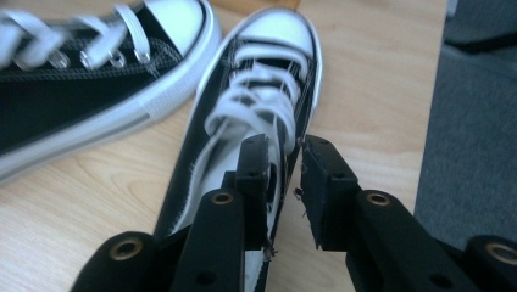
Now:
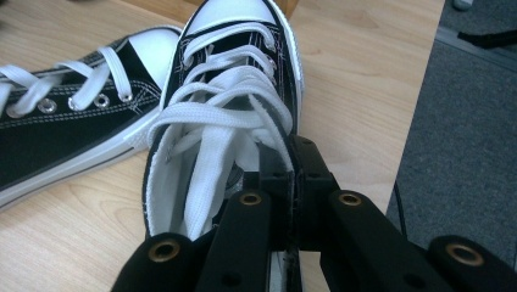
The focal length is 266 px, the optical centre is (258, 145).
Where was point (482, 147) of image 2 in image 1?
[476, 148]
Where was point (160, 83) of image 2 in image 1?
[181, 48]
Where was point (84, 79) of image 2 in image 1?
[100, 35]
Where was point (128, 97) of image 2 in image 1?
[146, 57]
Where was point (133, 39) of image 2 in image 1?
[152, 4]
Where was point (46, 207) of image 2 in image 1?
[51, 182]
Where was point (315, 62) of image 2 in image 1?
[331, 37]
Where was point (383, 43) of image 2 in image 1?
[396, 20]
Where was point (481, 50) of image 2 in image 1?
[467, 55]
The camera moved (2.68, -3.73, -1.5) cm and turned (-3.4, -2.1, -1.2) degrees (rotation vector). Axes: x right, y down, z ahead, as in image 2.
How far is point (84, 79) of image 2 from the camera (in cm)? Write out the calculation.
In image 1: (100, 35)
Lens distortion: small
Corrected for the turn = (100, 35) rotated by (3.4, 2.1, 1.2) degrees = (111, 15)
Shift in y = 15 − 79 = -64 px
Pixels from centre = 15 − 145 = -130 px
Depth = (focal length × move down − pixels from centre × move ahead) / shift = (266 × (-3.73) − (-130) × (-1.5)) / (-64) = (-992.18 − 195) / (-64) = -1187.18 / (-64) = 18.5 cm
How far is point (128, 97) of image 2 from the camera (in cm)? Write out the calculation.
In image 1: (146, 57)
Lens distortion: small
Corrected for the turn = (146, 57) rotated by (3.4, 2.1, 1.2) degrees = (157, 38)
Shift in y = 38 − 97 = -59 px
Pixels from centre = 38 − 145 = -107 px
Depth = (focal length × move down − pixels from centre × move ahead) / shift = (266 × (-3.73) − (-107) × (-1.5)) / (-59) = (-992.18 − 160.5) / (-59) = -1152.68 / (-59) = 19.5 cm
